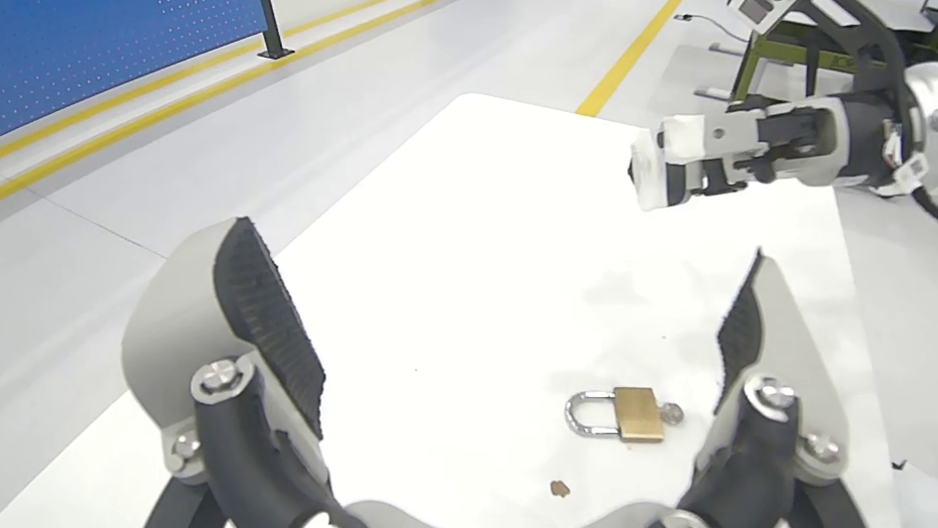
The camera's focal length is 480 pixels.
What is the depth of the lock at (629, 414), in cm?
39.9
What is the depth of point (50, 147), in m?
1.618
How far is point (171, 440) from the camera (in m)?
0.077
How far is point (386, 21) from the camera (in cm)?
292.2
